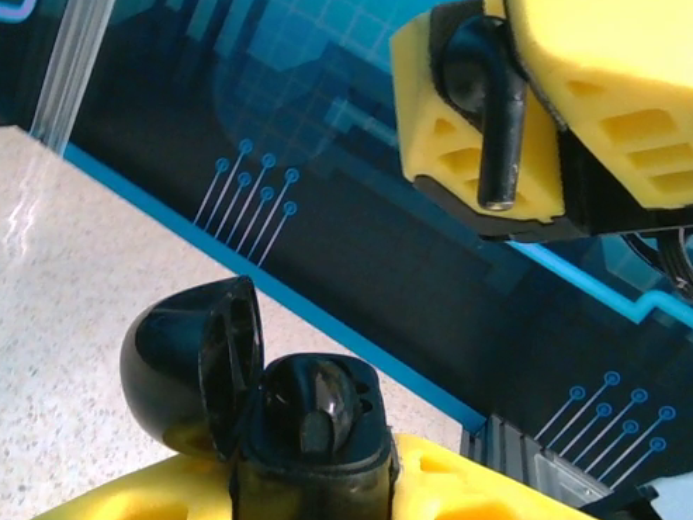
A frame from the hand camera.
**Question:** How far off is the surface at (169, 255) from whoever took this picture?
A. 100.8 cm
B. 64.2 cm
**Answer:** B

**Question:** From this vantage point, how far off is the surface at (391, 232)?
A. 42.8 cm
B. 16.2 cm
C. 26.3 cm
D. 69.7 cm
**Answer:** D

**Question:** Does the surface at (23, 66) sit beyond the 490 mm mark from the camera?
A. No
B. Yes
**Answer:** B

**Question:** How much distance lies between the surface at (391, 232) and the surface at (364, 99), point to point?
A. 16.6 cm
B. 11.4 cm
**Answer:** A

